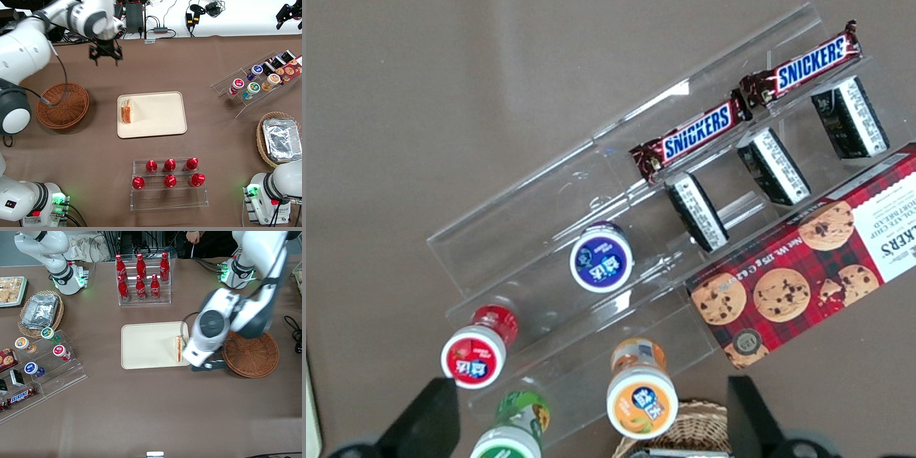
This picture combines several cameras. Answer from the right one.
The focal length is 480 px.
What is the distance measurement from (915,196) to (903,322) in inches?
10.41

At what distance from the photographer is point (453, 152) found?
0.573 metres

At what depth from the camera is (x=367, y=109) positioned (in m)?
0.567

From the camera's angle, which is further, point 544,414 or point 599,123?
point 599,123

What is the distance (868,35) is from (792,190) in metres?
0.274

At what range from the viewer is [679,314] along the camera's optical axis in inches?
19.69

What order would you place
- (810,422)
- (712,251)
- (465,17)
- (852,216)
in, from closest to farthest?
(852,216) < (712,251) < (465,17) < (810,422)

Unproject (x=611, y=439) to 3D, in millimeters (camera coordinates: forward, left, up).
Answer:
(624, -1, -269)

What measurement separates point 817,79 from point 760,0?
165 millimetres

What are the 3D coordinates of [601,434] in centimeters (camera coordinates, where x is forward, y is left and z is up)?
(62.4, 1.1, -26.2)

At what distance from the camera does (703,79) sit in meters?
0.552

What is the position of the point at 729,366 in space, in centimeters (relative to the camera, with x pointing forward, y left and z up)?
(60.6, -15.1, -17.4)

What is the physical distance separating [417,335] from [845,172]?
54.8 cm

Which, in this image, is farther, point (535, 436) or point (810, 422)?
point (810, 422)

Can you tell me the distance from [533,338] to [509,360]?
3.9 centimetres

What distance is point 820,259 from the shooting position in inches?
16.10

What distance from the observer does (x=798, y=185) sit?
410 millimetres

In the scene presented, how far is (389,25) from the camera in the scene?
1.820 feet

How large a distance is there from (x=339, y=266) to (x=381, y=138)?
0.162 metres

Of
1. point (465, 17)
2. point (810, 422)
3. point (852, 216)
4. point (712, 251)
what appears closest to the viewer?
point (852, 216)

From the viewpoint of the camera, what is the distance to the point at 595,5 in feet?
1.791

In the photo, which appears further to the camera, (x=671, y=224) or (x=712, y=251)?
(x=671, y=224)

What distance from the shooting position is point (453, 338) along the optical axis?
1.409 ft
